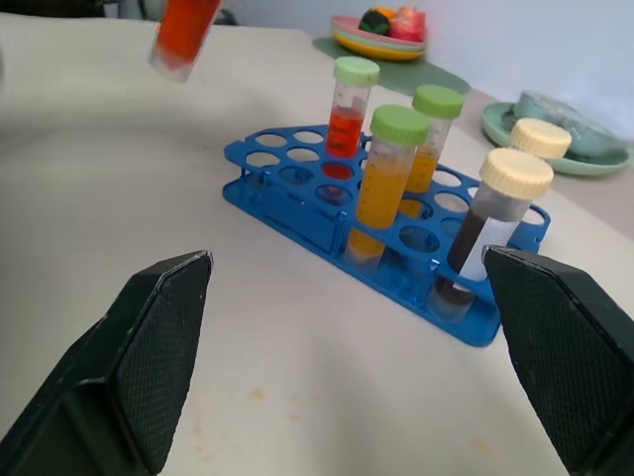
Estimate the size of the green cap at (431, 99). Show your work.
True size ~ 3.3 cm
Opposite edges: (415, 94), (461, 109)
Size in the image = sqrt((461 - 415)**2 + (109 - 94)**2) = 48 px
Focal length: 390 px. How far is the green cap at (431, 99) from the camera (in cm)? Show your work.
Distance from the camera = focal length * true size / size in the image = 390 * 3.3 / 48 = 26.8 cm
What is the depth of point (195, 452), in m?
0.183
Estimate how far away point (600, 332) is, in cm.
6.2
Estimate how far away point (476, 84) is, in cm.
71.5
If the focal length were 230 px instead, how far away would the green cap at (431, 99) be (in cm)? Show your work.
Distance from the camera = focal length * true size / size in the image = 230 * 3.3 / 48 = 15.8 cm
